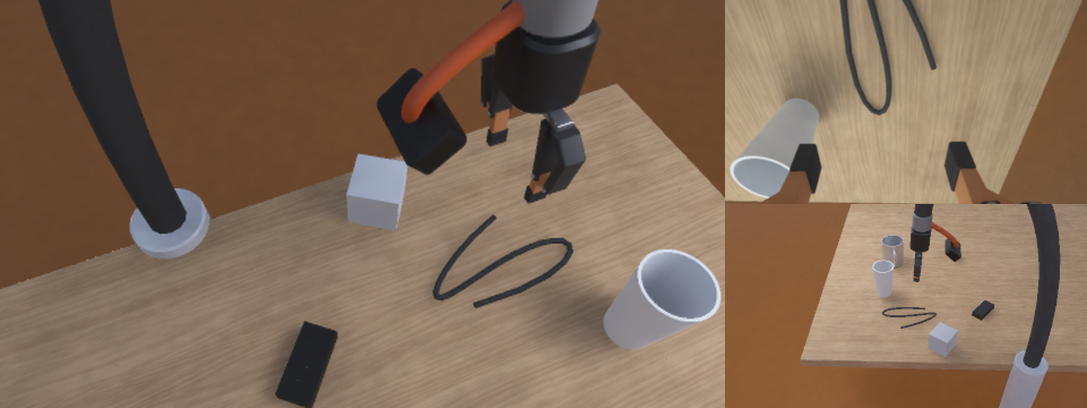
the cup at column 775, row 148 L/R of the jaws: left
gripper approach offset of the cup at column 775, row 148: 9.6 centimetres
